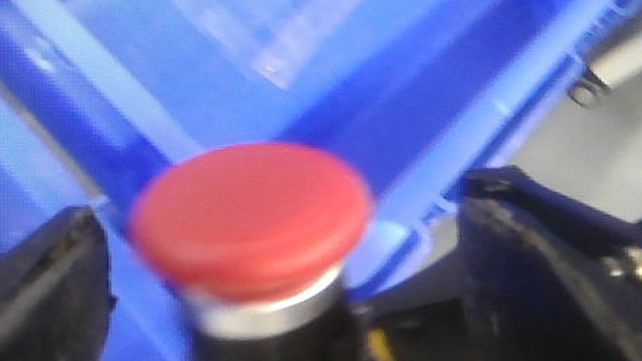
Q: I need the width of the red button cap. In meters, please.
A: 0.044 m.
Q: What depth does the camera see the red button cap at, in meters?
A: 0.123 m.
